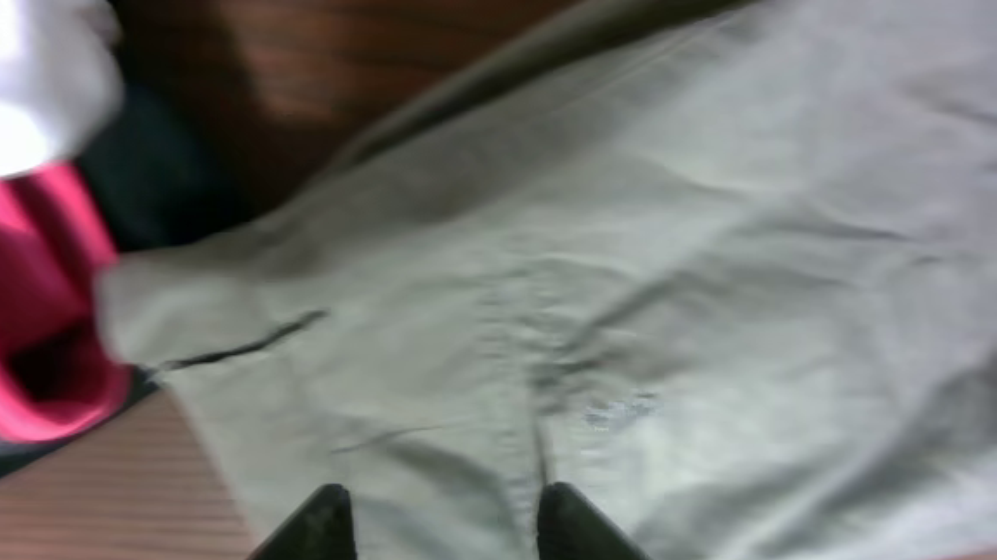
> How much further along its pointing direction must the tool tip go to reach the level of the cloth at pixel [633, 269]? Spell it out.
Five inches
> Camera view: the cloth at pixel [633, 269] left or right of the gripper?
Right
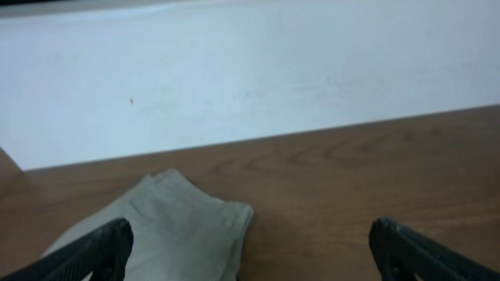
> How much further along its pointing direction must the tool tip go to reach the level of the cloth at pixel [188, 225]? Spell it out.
Nine inches
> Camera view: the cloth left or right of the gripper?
Left
